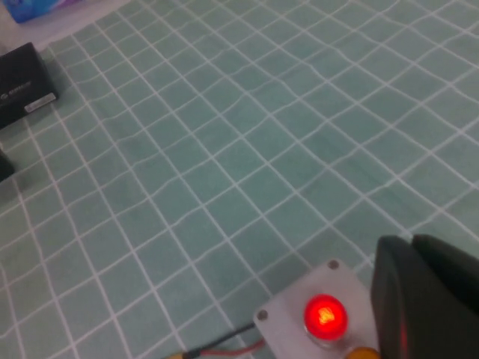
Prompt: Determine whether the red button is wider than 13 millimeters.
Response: Yes

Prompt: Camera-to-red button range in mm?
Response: Roughly 270 millimeters

